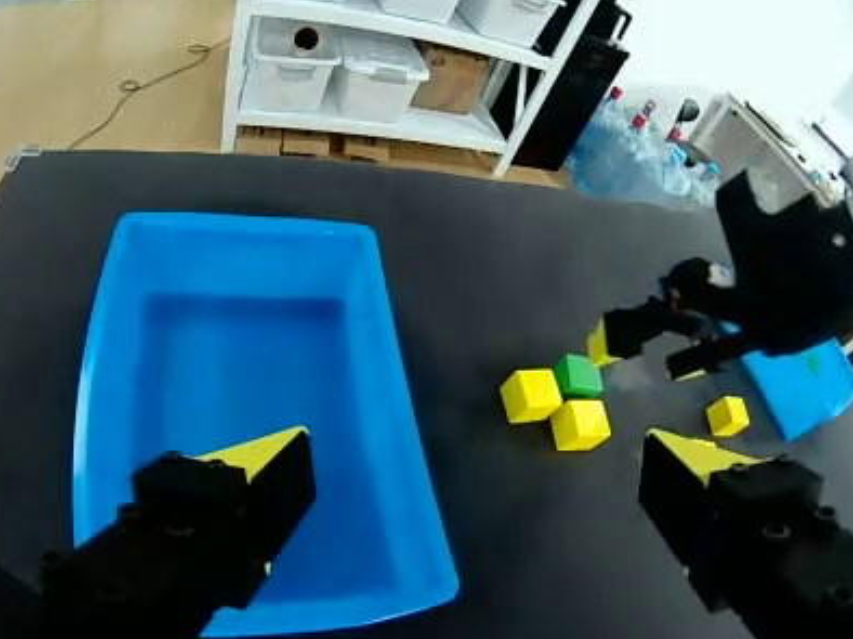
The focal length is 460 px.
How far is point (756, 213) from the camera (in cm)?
21.7
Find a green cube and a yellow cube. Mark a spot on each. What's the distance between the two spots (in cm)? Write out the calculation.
Green cube: pixel (576, 377), depth ≈ 34.0 cm
Yellow cube: pixel (529, 390), depth ≈ 31.4 cm
Gap in the image plane ≈ 4.0 cm
Depth gap = 34.0 - 31.4 = 2.6 cm
Total distance = √(gap in the image plane² + depth gap²) = √(4.0² + 2.6²) = 4.8 cm
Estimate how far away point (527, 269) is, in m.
0.445
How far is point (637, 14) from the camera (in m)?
1.952
